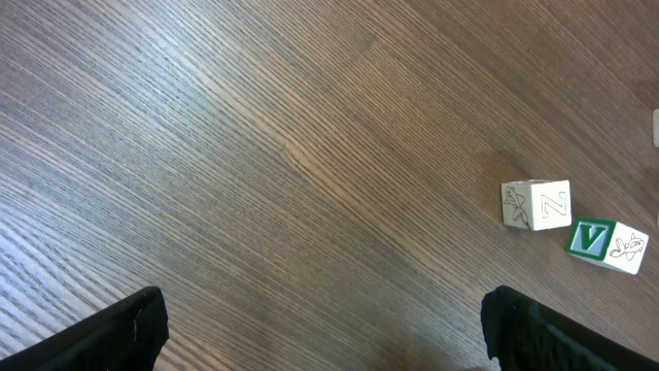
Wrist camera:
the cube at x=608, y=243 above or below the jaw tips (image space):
above
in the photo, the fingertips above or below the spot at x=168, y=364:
above
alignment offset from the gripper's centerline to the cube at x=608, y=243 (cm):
19 right / 6 down
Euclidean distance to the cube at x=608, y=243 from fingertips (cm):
23
